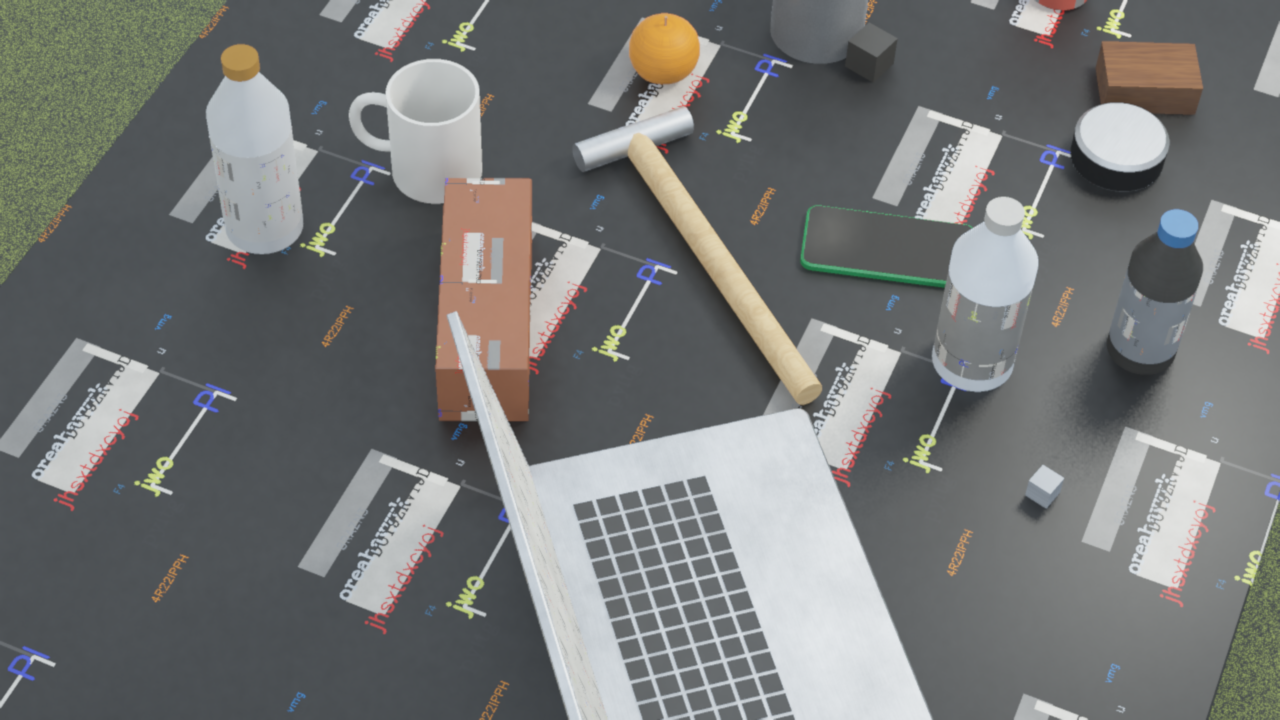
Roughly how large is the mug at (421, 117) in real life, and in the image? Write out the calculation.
Actual span ≈ 10.7 cm
Edge pixels: (393, 75), (462, 177)
Span in pixels = sqrt((462 - 393)^2 + (177 - 75)^2) = 123 px
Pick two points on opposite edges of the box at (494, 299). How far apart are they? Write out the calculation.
Actual span ≈ 7.5 cm
Edge pixels: (439, 298), (530, 300)
Span in pixels = sqrt((530 - 439)^2 + (300 - 298)^2) = 91 px
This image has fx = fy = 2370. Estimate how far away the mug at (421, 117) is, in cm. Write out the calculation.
Distance = focal length * actual span / span in pixels = 2370 * 10.7 / 123 = 206.2 cm
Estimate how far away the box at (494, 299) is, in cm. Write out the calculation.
Distance = focal length * actual span / span in pixels = 2370 * 7.5 / 91 = 195.3 cm
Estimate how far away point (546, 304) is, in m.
2.04
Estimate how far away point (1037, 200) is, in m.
2.13
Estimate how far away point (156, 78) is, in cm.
327.4
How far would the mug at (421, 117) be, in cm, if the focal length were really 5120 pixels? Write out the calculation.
Distance = focal length * actual span / span in pixels = 5120 * 10.7 / 123 = 445.4 cm
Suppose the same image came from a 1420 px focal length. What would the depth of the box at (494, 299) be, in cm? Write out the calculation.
Distance = focal length * actual span / span in pixels = 1420 * 7.5 / 91 = 117.0 cm
